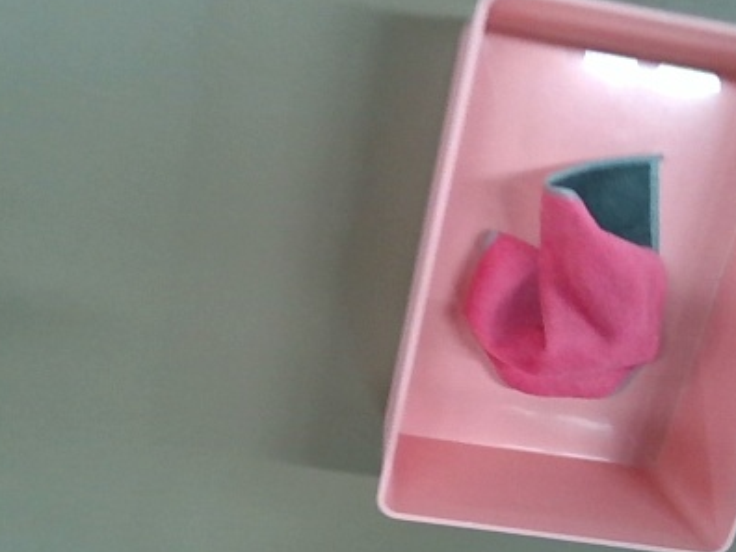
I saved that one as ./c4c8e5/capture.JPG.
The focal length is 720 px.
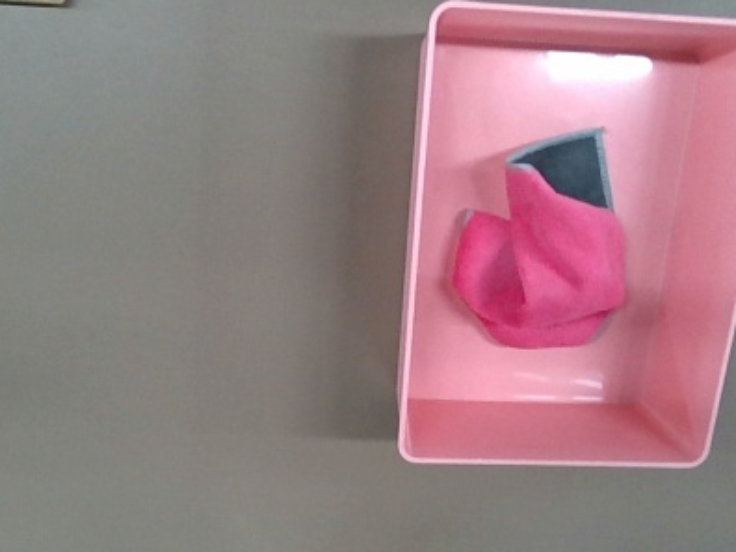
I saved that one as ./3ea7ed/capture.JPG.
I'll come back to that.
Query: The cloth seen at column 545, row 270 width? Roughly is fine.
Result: 139 mm
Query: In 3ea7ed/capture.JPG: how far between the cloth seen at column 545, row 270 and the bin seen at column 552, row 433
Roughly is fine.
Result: 137 mm
